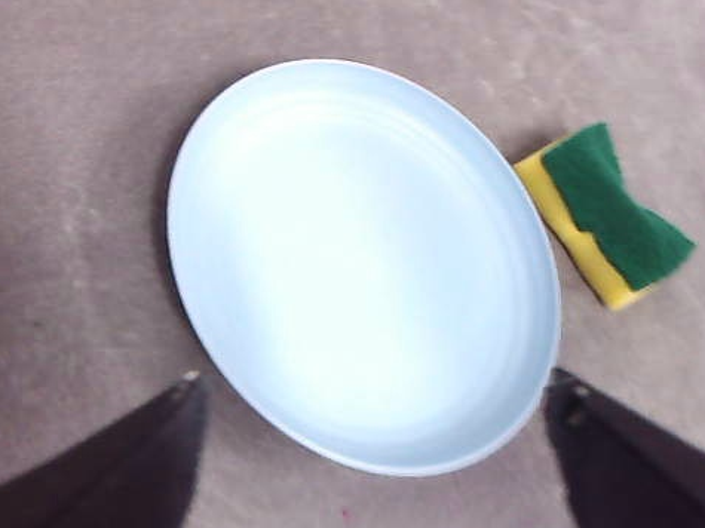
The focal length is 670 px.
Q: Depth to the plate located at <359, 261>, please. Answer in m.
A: 0.327 meters
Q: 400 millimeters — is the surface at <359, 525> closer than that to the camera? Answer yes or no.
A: yes
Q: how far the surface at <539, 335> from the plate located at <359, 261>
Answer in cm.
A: 9.8 centimeters
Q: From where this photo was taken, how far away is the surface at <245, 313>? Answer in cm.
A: 29.0 centimeters
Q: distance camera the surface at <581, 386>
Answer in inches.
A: 4.7 inches
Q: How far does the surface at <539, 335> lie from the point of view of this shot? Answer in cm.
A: 33.6 centimeters
